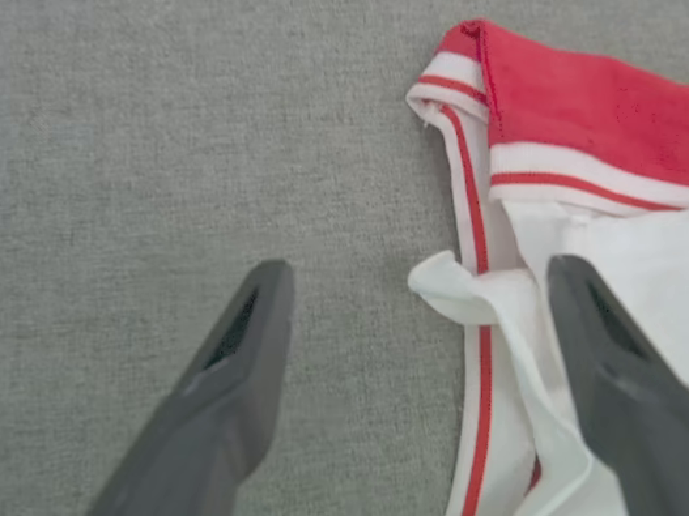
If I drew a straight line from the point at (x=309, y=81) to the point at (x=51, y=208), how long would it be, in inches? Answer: 3.4 inches
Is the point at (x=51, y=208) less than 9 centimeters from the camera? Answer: no
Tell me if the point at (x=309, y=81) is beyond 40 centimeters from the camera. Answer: no
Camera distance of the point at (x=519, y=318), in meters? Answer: 0.170 meters
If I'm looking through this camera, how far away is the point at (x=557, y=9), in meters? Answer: 0.226 meters
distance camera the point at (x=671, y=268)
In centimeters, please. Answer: 17.8 centimeters
